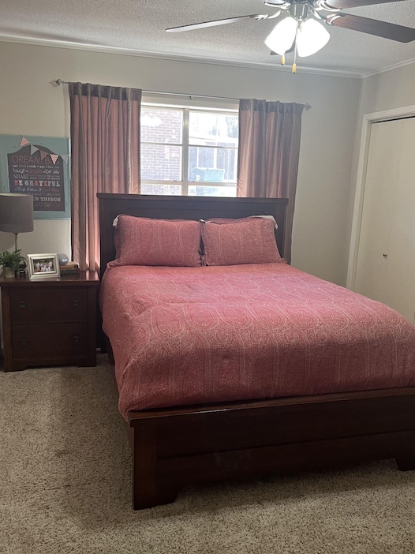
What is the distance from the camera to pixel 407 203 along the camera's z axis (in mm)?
3801

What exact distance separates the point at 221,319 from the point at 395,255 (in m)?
2.29

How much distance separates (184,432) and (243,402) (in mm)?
286

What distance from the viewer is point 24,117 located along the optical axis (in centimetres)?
379

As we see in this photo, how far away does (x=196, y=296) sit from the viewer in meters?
2.71

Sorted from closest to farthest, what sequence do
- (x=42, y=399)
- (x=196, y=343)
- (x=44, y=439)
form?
(x=196, y=343), (x=44, y=439), (x=42, y=399)

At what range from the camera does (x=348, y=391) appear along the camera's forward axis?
226 cm

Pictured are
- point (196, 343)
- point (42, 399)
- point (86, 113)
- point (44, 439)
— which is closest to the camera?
point (196, 343)

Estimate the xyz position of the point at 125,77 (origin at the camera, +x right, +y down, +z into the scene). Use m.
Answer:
(-0.65, -1.59, 3.95)

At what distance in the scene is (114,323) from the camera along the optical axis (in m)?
2.84

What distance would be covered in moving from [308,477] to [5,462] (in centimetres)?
149

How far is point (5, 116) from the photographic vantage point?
376 centimetres

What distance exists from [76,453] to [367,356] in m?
1.53

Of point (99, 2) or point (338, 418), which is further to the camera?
point (99, 2)

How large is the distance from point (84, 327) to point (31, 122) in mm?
1627

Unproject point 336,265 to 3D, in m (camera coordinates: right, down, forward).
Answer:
(1.24, -0.11, 4.67)

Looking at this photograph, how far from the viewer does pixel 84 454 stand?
2486mm

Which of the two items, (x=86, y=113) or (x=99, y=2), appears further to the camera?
(x=86, y=113)

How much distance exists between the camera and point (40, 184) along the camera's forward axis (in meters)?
3.89

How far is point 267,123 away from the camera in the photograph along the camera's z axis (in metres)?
4.20

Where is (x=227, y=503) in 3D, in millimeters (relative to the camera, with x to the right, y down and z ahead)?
(89, 1001, 2142)

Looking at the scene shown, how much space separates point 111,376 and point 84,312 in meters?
0.52

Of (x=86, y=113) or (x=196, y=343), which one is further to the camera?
(x=86, y=113)
